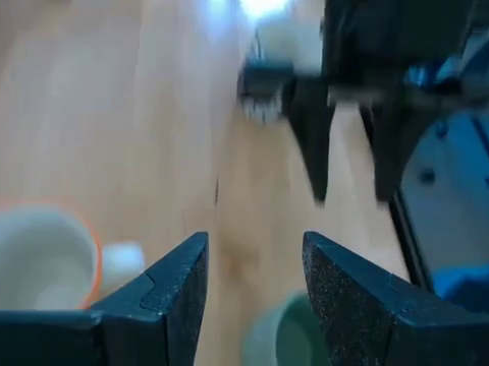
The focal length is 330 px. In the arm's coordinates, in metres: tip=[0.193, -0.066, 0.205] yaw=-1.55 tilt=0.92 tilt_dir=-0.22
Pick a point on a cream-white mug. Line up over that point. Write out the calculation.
Cream-white mug: at (15, 258)
Going straight down, the gripper lands at: (164, 327)
Gap right in the image ≈ -0.119 m
Gap up in the image ≈ 0.038 m
Image right, in the arm's axes = (cos(yaw), sin(yaw)) = (cos(-1.55), sin(-1.55)) = (0.021, -1.000)
Image up, in the arm's axes = (-sin(yaw), cos(yaw)) = (1.000, 0.021)
Move = gap right × image right + gap up × image up = -0.119 × (0.021, -1.000) + 0.038 × (1.000, 0.021) = (0.036, 0.120) m
Target = tip + move = (0.193, -0.066) + (0.036, 0.120) = (0.229, 0.054) m
Distance to move = √(0.036² + 0.120²) = 0.125 m
Lined up before moving (within 0.02 m)? 0.125 ≥ 0.02, so no
